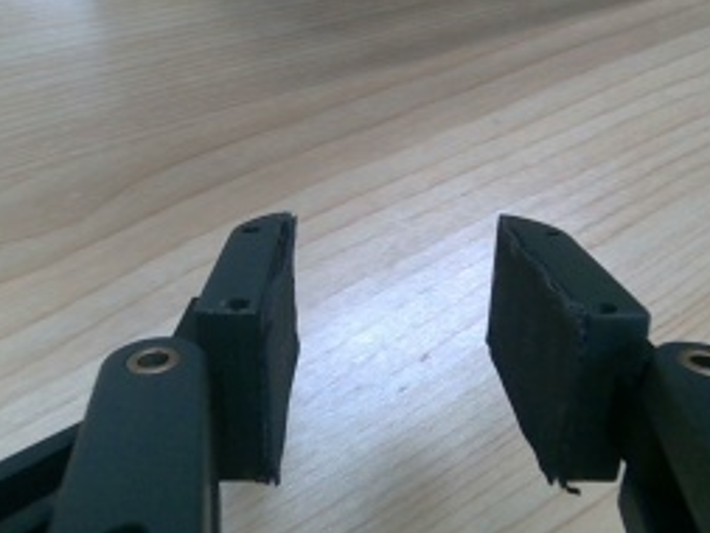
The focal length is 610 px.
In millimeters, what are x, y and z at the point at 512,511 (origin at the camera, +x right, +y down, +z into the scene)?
(32, 50, 124)

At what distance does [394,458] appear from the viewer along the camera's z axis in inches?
4.97

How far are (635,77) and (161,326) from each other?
0.177 meters

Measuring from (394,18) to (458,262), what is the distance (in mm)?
97

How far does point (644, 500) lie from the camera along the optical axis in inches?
2.80

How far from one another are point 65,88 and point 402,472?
5.28 inches

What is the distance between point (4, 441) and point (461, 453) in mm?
91

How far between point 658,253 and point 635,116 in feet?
0.181

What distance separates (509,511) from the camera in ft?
0.406

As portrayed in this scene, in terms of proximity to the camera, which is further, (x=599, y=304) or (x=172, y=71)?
(x=172, y=71)

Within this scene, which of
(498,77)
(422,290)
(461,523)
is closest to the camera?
(461,523)

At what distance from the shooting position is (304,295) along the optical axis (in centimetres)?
14.4

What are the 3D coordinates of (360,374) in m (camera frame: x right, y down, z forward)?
(0.001, 0.024, 0.135)

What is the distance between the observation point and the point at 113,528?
52 mm

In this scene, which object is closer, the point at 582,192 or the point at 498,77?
the point at 582,192

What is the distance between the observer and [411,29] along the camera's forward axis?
0.669 ft

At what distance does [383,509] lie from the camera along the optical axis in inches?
4.74

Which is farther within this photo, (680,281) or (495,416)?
(680,281)

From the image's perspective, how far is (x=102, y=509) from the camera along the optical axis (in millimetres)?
54

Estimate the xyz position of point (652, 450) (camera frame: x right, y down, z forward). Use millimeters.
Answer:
(36, 22, 72)

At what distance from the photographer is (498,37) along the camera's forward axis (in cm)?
20.9

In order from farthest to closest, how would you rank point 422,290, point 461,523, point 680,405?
point 422,290, point 461,523, point 680,405

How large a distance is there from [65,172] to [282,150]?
5.5 centimetres
